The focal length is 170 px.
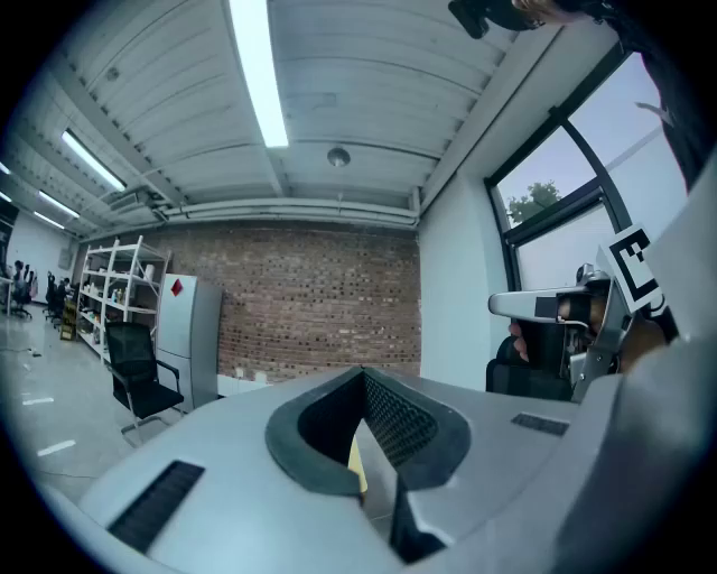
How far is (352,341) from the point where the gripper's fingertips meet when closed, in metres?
1.945

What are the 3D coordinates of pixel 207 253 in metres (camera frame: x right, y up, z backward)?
(-2.140, 0.431, -1.879)

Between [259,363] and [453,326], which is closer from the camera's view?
[453,326]

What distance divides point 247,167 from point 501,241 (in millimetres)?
2747

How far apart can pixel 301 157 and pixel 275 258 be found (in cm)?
123.2

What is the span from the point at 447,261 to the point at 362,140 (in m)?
1.470

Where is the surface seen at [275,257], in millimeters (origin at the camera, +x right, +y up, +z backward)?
(-1090, 349, -2009)

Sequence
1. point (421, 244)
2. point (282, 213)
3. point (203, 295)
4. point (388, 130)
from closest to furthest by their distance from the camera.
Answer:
point (388, 130), point (203, 295), point (282, 213), point (421, 244)

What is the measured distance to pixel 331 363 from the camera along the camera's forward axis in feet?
6.119

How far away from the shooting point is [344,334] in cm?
195.4

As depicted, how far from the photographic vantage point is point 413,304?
213.5cm

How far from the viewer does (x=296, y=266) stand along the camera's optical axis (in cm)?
202.7

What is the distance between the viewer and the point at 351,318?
199.9cm

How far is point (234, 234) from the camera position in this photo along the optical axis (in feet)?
6.514

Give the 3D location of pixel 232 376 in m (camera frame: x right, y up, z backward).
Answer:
(-1.587, -1.136, -1.651)

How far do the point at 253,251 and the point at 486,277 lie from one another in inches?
99.61

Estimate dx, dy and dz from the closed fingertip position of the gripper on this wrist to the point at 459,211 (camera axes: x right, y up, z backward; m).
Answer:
(0.942, 0.757, -1.304)

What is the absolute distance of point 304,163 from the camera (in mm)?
1587

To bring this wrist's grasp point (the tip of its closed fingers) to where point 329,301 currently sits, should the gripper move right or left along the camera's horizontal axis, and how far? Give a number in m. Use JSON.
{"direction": "left", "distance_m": 0.376}

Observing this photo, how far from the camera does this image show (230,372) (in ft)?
5.429

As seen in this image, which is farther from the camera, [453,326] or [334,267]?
[334,267]

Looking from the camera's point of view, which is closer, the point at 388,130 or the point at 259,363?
the point at 388,130

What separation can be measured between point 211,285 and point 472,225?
2.698m

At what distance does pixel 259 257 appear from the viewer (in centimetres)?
198.0

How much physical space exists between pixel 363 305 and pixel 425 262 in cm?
96.8

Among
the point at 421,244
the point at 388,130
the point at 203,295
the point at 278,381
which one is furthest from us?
the point at 421,244

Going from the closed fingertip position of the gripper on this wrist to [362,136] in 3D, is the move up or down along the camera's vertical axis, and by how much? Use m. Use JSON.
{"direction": "up", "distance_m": 1.441}
